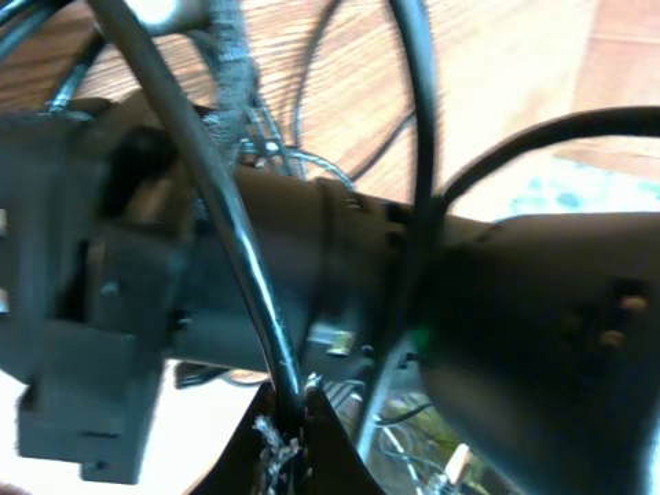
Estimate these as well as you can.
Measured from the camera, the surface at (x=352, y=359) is 0.110 m away.
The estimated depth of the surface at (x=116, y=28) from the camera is 0.061 m.
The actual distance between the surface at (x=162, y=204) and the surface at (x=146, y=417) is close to 0.043 m.
